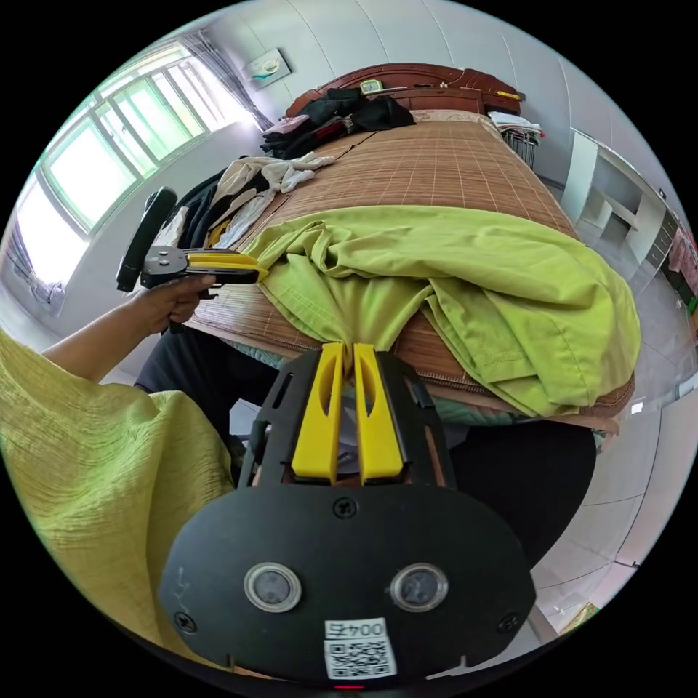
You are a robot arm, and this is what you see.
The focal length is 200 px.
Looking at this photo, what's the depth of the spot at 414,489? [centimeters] ~4.8 centimeters
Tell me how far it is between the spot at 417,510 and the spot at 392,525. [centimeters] ~0.8 centimeters
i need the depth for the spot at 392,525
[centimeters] ~4.1 centimeters
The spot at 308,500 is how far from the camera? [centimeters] ~4.7 centimeters
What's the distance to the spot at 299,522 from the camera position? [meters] ~0.041 meters
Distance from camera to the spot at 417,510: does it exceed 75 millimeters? no
